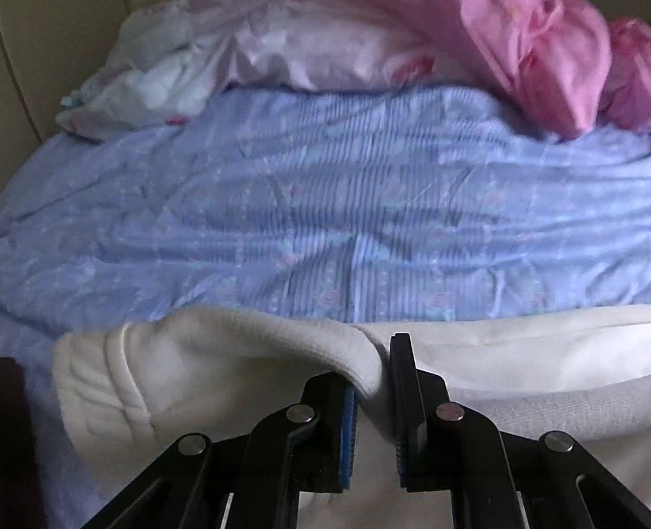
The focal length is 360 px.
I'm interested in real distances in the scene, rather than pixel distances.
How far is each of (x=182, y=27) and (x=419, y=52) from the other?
0.44 m

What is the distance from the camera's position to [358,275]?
0.33m

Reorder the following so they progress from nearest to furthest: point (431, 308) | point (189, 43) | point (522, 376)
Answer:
point (522, 376), point (431, 308), point (189, 43)

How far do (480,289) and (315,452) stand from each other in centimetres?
27.7

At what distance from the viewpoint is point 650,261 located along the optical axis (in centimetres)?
29.6

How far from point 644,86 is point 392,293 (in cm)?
63.8

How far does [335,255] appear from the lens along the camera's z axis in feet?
1.13

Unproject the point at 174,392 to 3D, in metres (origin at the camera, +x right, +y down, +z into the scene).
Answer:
(-0.066, 0.054, 0.135)

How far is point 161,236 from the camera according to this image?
0.36 meters

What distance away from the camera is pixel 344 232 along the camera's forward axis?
355 millimetres

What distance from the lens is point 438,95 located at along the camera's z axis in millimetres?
423

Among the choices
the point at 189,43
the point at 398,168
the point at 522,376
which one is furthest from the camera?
the point at 189,43

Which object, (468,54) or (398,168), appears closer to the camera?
(398,168)

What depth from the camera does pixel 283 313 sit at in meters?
0.32

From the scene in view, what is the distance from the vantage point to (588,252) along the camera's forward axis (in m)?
0.32

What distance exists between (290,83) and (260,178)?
21.2 cm

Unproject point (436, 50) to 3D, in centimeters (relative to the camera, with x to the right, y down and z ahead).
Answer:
(15.8, -32.3, 44.1)

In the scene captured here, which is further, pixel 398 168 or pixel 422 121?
pixel 422 121

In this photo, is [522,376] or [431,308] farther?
[431,308]

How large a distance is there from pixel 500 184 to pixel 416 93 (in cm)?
19.4

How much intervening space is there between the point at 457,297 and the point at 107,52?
1909 mm

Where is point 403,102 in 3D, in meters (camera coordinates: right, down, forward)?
(0.099, -0.214, 0.424)

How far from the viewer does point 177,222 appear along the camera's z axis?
1.209 feet
